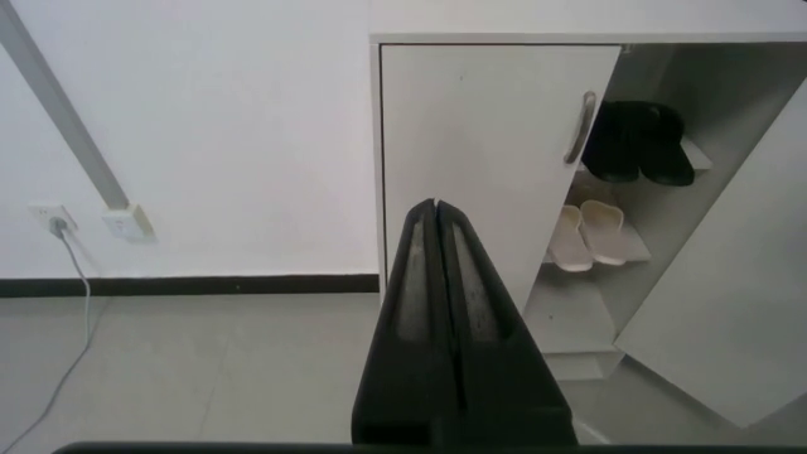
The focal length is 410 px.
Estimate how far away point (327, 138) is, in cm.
83.2
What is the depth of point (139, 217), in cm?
94.9
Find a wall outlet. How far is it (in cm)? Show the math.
Pixel: (127, 222)
Opposite edges: (110, 228), (147, 218)
Size in the image = √((147 − 110)² + (228 − 218)²) = 38 px
Actual size ≈ 8.6 cm
Depth = focal length × actual size ÷ size in the image = 410 × 8.6 ÷ 38 = 92.8 cm
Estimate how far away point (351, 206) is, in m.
0.956
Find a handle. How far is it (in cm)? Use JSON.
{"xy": [589, 98], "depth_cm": 46.8}
